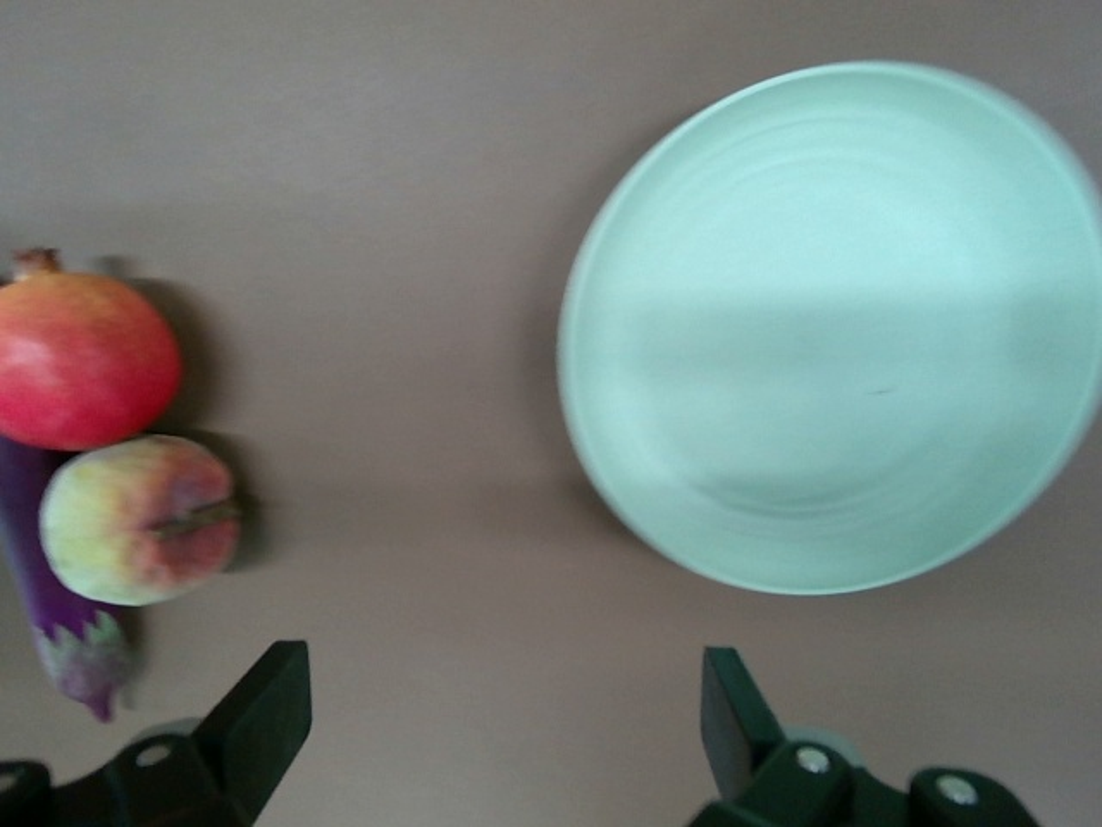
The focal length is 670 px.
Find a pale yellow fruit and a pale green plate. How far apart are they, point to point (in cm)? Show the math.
Pale yellow fruit: pixel (140, 516), depth ~ 28.7 cm
Pale green plate: pixel (827, 328), depth ~ 29.9 cm
Offset in the image plane ~ 31.4 cm
Depth offset = 29.9 - 28.7 = 1.2 cm
Distance = sqrt(offset in the image plane**2 + depth offset**2) = sqrt(31.4**2 + 1.2**2) = 31.4 cm
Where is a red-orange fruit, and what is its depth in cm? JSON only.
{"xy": [85, 359], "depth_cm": 26.2}
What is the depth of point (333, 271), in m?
0.310
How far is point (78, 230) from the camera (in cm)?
31.1
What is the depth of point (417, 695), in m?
0.373
